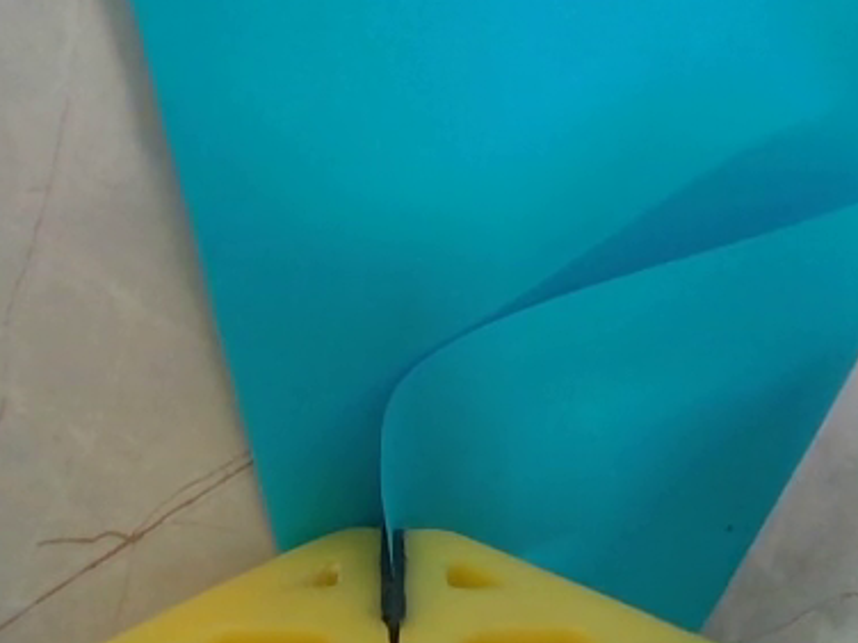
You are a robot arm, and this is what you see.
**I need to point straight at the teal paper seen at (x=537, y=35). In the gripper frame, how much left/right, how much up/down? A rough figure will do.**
0.01 meters right, 0.05 meters up

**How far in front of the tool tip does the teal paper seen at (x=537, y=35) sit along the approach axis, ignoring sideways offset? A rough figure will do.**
about 0.02 meters

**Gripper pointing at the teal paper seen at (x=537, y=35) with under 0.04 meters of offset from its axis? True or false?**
false

